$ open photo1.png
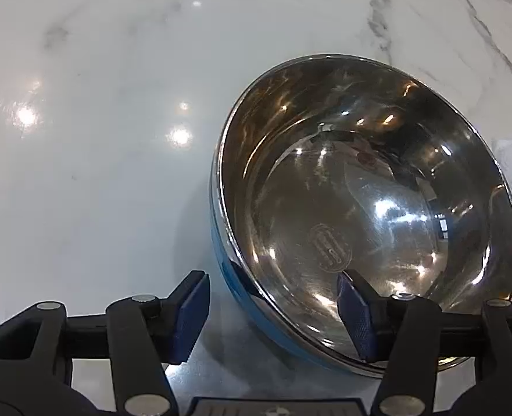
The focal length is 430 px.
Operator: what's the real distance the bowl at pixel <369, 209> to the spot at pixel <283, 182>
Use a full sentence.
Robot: The segment joining the bowl at pixel <369, 209> and the spot at pixel <283, 182> has a length of 1.6 inches.
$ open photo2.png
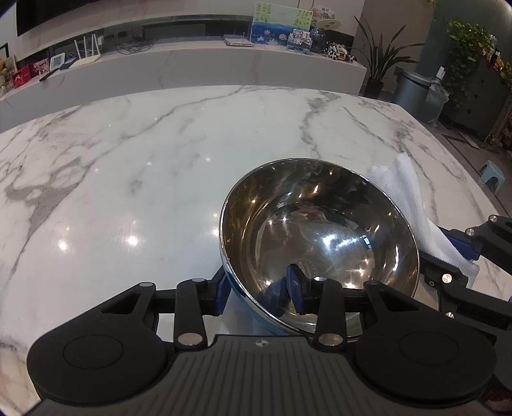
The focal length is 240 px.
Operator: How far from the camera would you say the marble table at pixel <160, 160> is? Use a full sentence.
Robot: The camera sees the marble table at pixel <160, 160> at a depth of 10.3 inches.
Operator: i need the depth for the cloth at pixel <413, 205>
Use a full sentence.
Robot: From the viewpoint of this photo, the cloth at pixel <413, 205> is 6.0 inches away.
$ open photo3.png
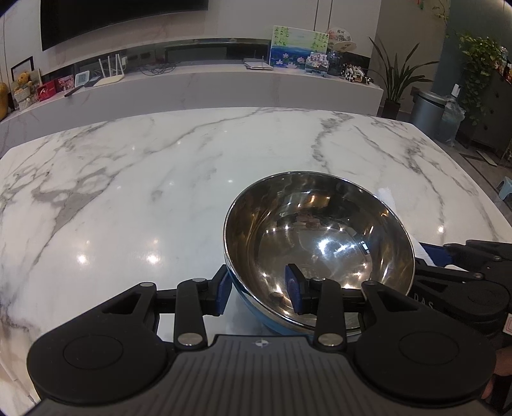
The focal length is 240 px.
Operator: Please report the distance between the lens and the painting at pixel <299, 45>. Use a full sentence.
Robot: The distance between the camera and the painting at pixel <299, 45> comes out to 51.1 inches.
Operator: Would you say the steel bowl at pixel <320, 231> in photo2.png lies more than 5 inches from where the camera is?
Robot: Yes
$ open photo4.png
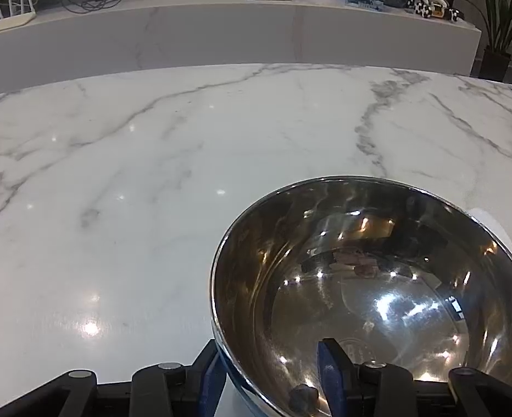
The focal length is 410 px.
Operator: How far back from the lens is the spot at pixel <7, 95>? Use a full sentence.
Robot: From the look of it, the spot at pixel <7, 95> is 17.7 inches from the camera.
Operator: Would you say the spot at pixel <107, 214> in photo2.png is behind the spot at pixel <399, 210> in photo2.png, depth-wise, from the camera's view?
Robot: Yes
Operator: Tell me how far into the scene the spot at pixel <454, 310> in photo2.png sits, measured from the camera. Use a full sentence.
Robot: The spot at pixel <454, 310> in photo2.png appears at a camera distance of 3.9 inches.
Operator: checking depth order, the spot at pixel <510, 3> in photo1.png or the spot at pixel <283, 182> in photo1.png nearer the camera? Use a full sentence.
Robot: Of the spot at pixel <283, 182> in photo1.png and the spot at pixel <510, 3> in photo1.png, the one nearer the lens is the spot at pixel <283, 182> in photo1.png.
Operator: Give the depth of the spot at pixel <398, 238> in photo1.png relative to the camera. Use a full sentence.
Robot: The estimated depth of the spot at pixel <398, 238> in photo1.png from the camera is 7.2 inches.
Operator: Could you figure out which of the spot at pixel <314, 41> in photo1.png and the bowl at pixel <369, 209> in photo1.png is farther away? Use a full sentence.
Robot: Looking at the spot at pixel <314, 41> in photo1.png and the bowl at pixel <369, 209> in photo1.png, the one further back is the spot at pixel <314, 41> in photo1.png.
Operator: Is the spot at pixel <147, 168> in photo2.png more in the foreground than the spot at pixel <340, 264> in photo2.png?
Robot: No
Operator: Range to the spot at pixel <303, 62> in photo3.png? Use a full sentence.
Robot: Seen from the camera, the spot at pixel <303, 62> in photo3.png lies at a depth of 53.4 inches.
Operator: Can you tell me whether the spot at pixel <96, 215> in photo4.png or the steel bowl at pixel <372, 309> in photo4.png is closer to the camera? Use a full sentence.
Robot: Comparing how far the spot at pixel <96, 215> in photo4.png and the steel bowl at pixel <372, 309> in photo4.png are from the camera, the nearer is the steel bowl at pixel <372, 309> in photo4.png.
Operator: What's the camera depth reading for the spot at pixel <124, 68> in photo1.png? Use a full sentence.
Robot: The range from the camera to the spot at pixel <124, 68> in photo1.png is 9.0 inches.
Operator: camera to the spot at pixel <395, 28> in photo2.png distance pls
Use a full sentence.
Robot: Measured from the camera, the spot at pixel <395, 28> in photo2.png is 48.6 inches away.
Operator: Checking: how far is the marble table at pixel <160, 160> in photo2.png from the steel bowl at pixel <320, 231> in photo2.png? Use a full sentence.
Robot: As the crow flies, the marble table at pixel <160, 160> in photo2.png to the steel bowl at pixel <320, 231> in photo2.png is 7.9 inches.
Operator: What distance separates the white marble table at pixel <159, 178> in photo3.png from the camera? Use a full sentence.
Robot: The depth of the white marble table at pixel <159, 178> in photo3.png is 11.3 inches.
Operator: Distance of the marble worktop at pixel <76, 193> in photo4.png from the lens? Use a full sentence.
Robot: The distance between the camera and the marble worktop at pixel <76, 193> in photo4.png comes out to 11.5 inches.
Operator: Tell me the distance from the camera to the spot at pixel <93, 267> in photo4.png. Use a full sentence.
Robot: The depth of the spot at pixel <93, 267> in photo4.png is 9.3 inches.
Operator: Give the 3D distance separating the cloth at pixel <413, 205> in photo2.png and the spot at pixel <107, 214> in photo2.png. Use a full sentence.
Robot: The 3D distance between the cloth at pixel <413, 205> in photo2.png and the spot at pixel <107, 214> in photo2.png comes to 10.7 inches.
